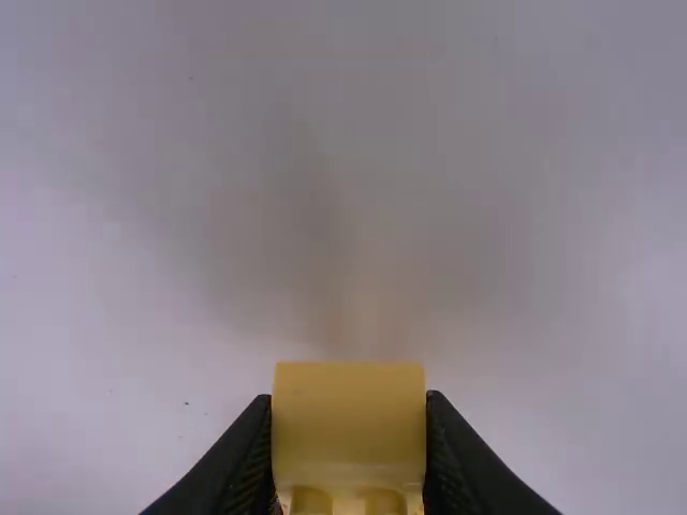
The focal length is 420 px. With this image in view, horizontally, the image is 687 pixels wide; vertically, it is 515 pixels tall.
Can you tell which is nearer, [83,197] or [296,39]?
[296,39]

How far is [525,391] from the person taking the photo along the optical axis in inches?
5.34

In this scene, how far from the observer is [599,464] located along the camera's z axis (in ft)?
0.506

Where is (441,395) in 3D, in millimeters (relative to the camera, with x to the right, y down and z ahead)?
(20, 28, 88)

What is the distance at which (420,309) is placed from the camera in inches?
4.75

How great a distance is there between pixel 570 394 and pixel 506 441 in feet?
0.106

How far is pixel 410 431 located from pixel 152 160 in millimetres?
87

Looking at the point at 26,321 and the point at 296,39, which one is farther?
the point at 26,321

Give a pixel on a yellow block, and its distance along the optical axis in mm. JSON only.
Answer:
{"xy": [350, 425], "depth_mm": 84}

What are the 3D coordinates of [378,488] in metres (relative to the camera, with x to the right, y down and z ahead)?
(0.007, 0.046, 0.085)

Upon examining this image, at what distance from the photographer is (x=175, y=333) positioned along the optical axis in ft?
0.457

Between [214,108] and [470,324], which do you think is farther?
[470,324]

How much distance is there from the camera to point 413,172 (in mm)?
97

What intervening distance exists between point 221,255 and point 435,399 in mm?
69

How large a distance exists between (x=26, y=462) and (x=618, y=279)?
0.882 feet

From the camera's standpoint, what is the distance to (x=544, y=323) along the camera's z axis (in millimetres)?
118

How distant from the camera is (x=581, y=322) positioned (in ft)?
0.383

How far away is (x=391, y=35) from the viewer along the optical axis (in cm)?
8.2
